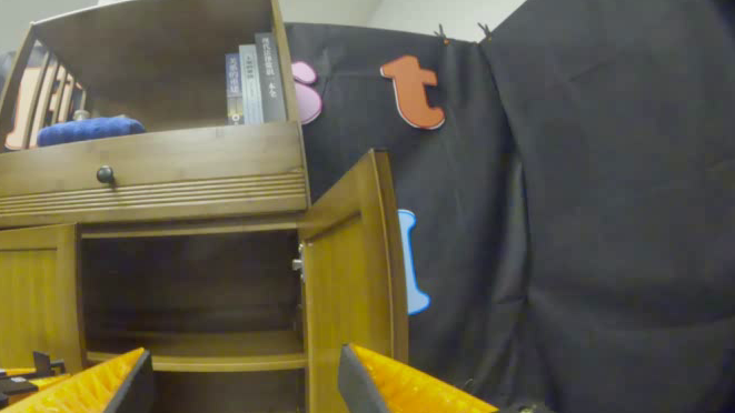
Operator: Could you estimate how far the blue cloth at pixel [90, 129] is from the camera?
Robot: 436 mm.
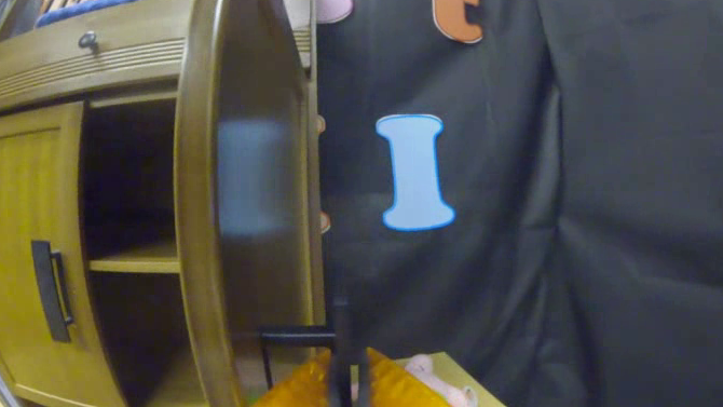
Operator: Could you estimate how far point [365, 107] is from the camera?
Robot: 831 mm.
